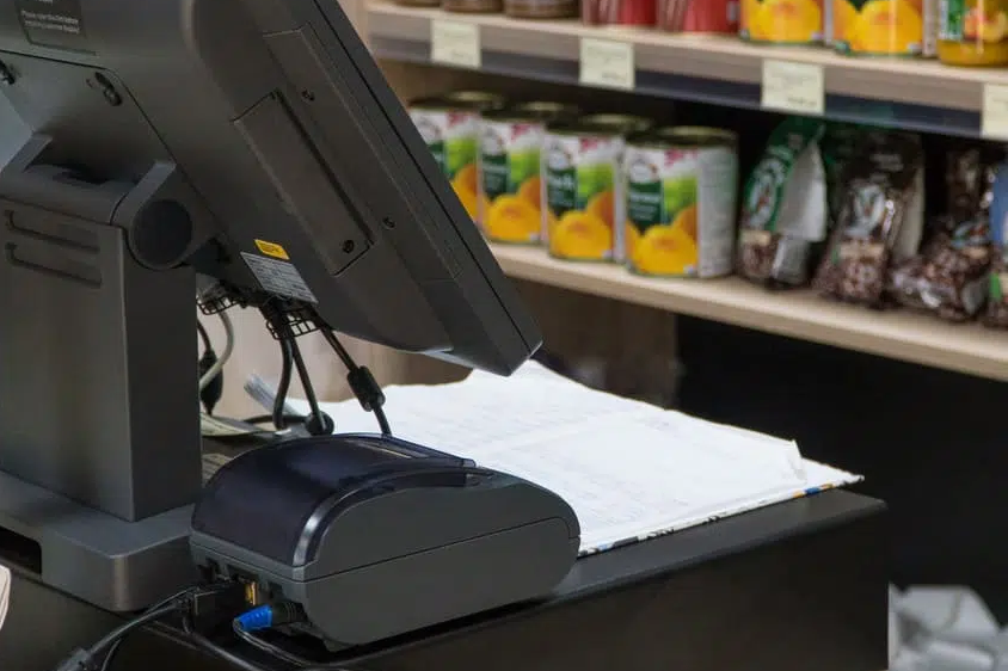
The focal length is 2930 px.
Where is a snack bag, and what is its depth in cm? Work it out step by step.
Position in the image: (874, 220)
Edges: (846, 301), (905, 134)
Size in the image = sqrt((905 - 846)^2 + (301 - 134)^2) = 177 px
Real size ≈ 16.1 cm
Distance = focal length * real size / size in the image = 2930 * 16.1 / 177 = 266.5 cm
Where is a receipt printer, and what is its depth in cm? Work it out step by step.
Position in the image: (380, 536)
Edges: (194, 522), (578, 551)
Size in the image = sqrt((578 - 194)^2 + (551 - 522)^2) = 385 px
Real size ≈ 19.0 cm
Distance = focal length * real size / size in the image = 2930 * 19.0 / 385 = 144.6 cm
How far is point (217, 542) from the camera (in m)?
1.441
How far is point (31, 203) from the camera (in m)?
1.528
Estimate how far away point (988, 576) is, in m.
2.919
